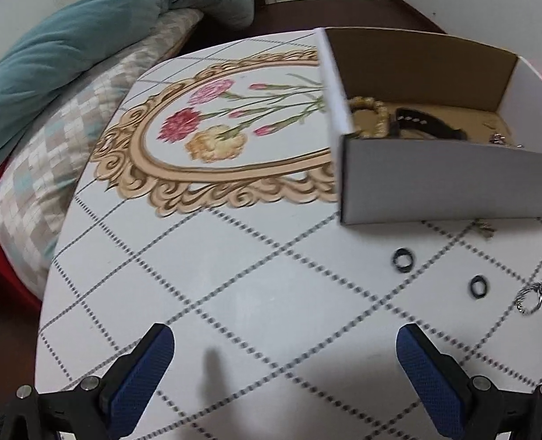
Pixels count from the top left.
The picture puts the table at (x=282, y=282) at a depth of 0.147 metres.
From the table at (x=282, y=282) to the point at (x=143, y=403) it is 0.096 metres.
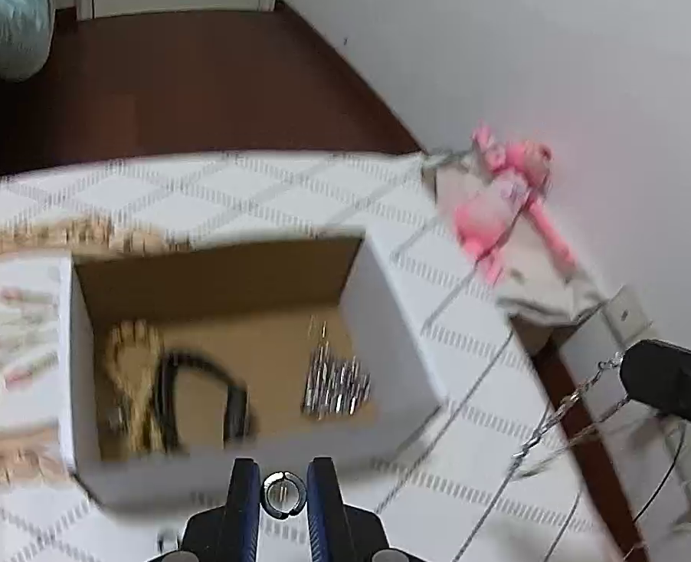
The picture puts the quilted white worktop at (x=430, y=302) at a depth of 0.363 metres.
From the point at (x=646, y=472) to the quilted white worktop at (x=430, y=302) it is 0.662 metres.
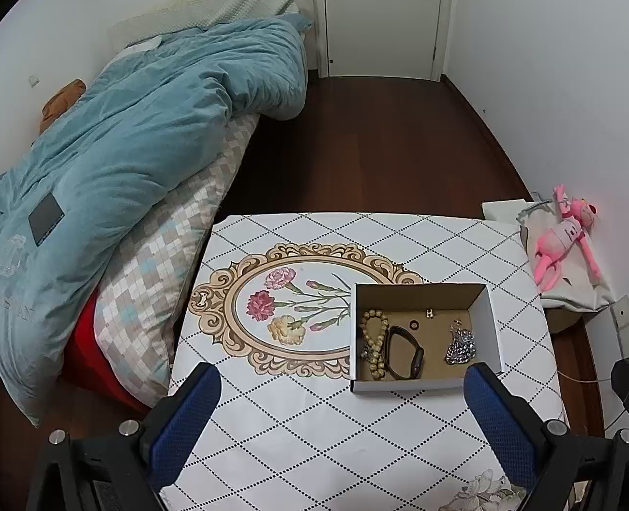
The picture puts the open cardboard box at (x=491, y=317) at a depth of 0.312 metres.
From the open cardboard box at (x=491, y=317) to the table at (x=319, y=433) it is 0.256 metres.
